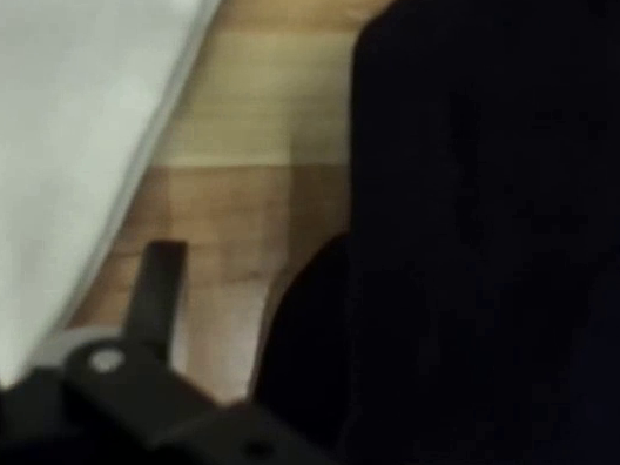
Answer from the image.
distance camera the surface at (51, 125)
0.156 m.
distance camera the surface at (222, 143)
0.164 m.
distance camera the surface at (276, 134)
0.165 m.
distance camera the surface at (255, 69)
0.161 m.
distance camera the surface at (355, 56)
0.164 m.
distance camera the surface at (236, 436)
0.093 m.
